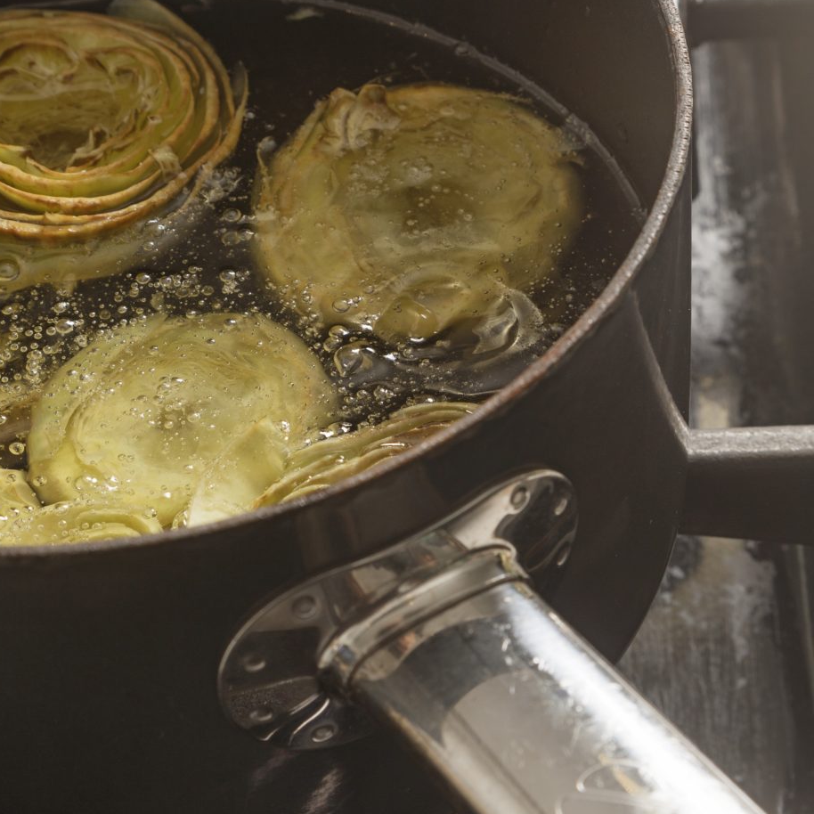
depth reading for the artichoke heart at pixel (55, 121): 49.3 centimetres
the handle attachment plate depth from viewpoint: 35.9 centimetres
d(the artichoke heart at pixel (55, 121), the handle attachment plate at pixel (377, 590)): 17.3 centimetres
the spot at pixel (267, 665) depth value: 36.0 centimetres
closer: the spot at pixel (199, 688) or the spot at pixel (48, 122): the spot at pixel (199, 688)
depth of the spot at pixel (249, 681): 36.1 centimetres
